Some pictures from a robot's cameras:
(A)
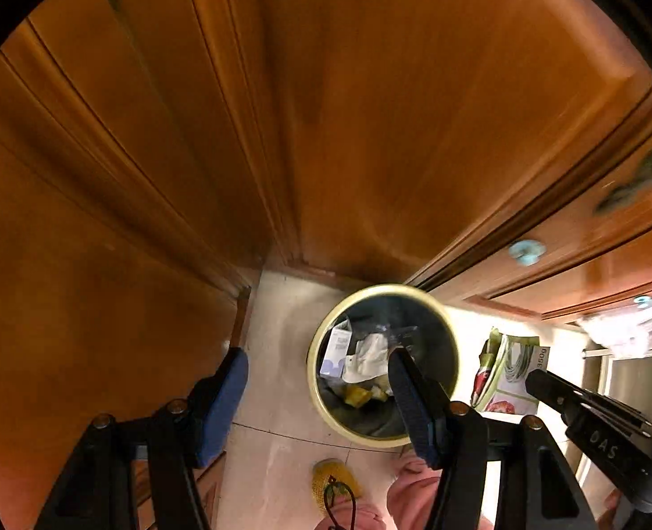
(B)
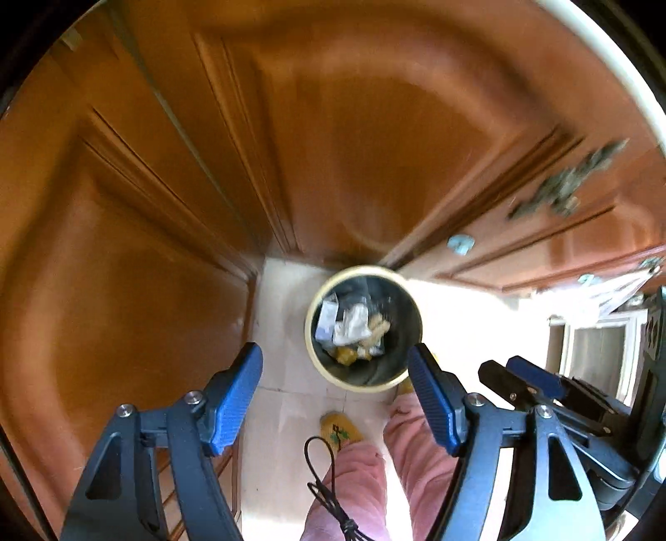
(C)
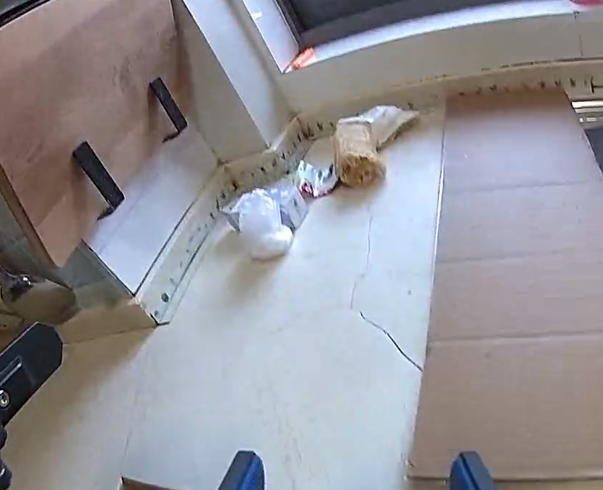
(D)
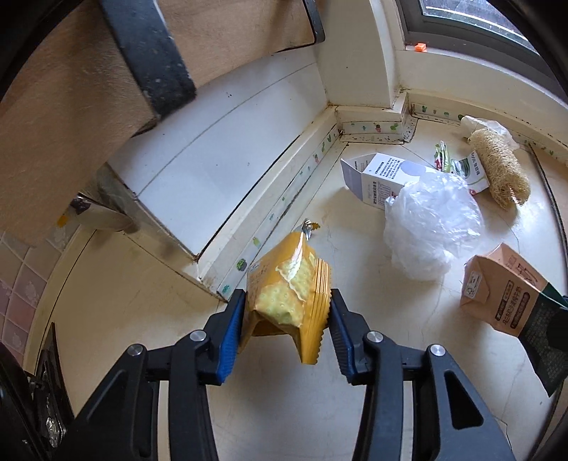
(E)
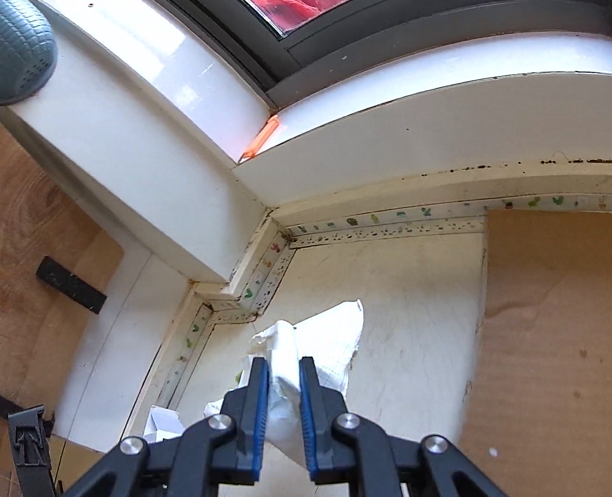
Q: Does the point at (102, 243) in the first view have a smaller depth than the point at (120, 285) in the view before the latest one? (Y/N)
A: Y
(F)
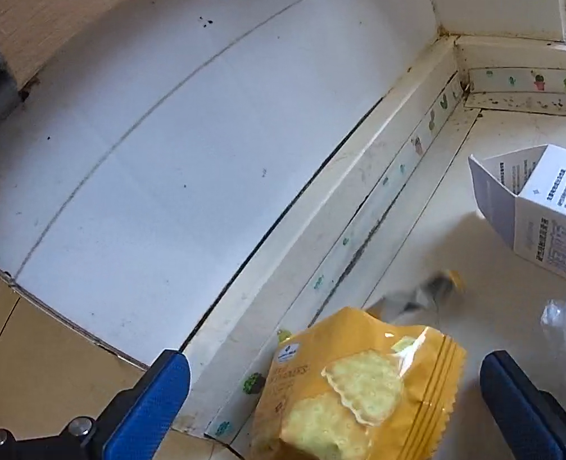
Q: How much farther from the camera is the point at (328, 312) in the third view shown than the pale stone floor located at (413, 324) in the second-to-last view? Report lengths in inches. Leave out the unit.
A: 7
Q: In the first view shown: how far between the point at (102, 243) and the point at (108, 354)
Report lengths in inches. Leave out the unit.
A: 3
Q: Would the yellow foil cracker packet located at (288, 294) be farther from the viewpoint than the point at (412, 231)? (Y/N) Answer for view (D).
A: N
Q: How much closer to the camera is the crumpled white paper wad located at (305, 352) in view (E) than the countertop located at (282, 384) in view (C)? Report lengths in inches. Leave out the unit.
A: 9
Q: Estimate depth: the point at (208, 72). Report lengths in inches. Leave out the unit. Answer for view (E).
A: 11
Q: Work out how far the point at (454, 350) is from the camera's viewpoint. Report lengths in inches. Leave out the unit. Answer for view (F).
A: 3
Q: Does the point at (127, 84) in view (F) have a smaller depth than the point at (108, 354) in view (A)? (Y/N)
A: Y
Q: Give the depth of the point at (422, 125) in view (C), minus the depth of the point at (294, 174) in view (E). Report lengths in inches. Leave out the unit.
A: 11
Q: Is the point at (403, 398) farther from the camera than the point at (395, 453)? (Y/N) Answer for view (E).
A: Y
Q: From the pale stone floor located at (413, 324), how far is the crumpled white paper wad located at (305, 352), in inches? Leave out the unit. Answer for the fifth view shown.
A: 4
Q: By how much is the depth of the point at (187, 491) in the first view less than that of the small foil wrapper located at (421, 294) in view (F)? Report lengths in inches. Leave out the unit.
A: 4
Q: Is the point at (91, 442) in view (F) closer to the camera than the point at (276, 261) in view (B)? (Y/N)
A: Y
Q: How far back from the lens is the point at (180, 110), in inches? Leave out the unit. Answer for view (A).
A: 7
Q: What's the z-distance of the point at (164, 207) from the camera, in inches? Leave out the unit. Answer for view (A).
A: 8
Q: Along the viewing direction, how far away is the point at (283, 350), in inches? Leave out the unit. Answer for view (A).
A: 22
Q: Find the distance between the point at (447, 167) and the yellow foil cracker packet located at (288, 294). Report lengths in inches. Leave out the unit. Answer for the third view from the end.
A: 7
